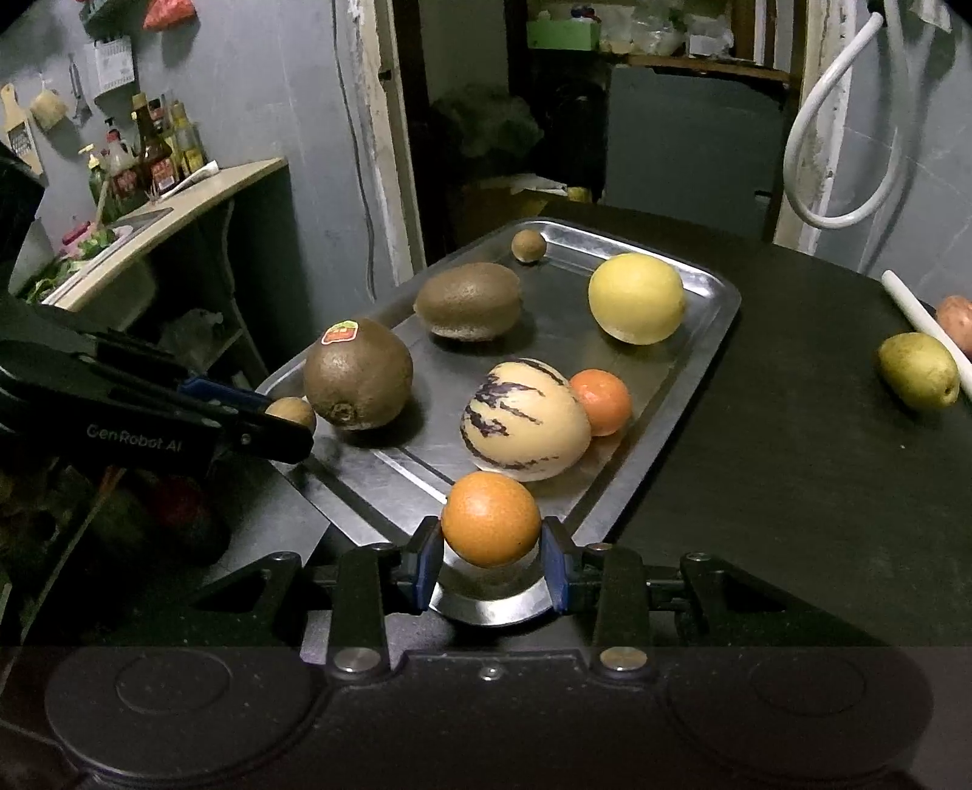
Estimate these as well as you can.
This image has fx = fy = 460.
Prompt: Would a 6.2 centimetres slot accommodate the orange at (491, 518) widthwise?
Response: Yes.

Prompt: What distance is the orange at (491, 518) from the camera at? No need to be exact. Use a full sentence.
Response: From the viewpoint of this photo, the orange at (491, 518) is 14 centimetres away.

